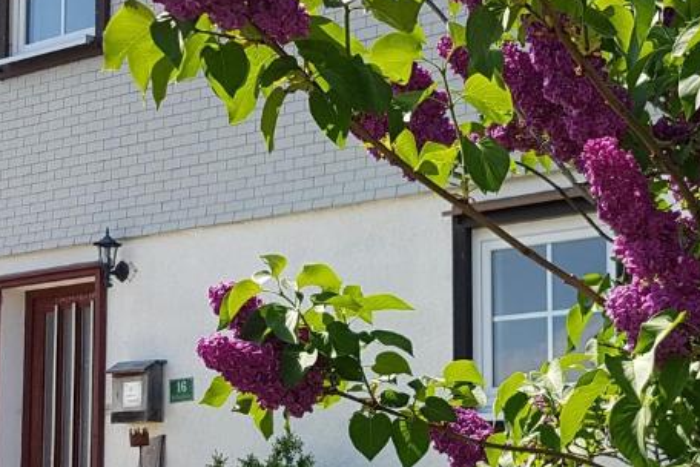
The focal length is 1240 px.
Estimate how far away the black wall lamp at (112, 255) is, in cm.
821.1
